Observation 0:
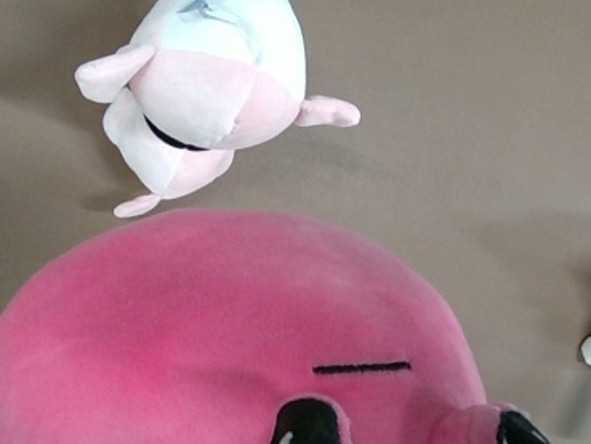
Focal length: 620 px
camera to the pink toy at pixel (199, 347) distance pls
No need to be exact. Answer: Approx. 18 cm
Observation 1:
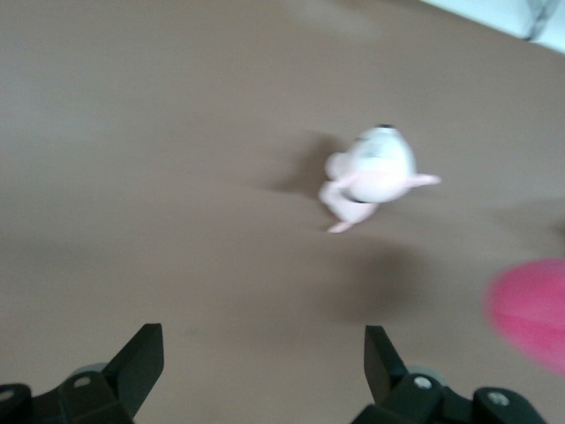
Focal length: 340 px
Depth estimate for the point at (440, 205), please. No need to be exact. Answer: Approx. 68 cm
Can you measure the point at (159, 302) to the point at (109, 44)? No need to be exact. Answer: Approx. 42 cm
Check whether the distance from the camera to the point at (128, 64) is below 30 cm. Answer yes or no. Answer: No
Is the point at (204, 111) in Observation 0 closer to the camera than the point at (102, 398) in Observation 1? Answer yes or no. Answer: No
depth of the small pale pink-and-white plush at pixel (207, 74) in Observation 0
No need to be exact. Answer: Approx. 34 cm
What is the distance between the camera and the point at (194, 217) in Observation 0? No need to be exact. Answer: Approx. 21 cm
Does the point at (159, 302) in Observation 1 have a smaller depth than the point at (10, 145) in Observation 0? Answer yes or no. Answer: No
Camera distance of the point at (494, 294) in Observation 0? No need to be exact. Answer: Approx. 65 cm
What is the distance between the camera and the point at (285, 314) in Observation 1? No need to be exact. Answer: Approx. 63 cm
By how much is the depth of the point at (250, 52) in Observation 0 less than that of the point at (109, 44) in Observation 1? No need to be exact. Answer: 19 cm
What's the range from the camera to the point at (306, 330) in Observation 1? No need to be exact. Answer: Approx. 65 cm
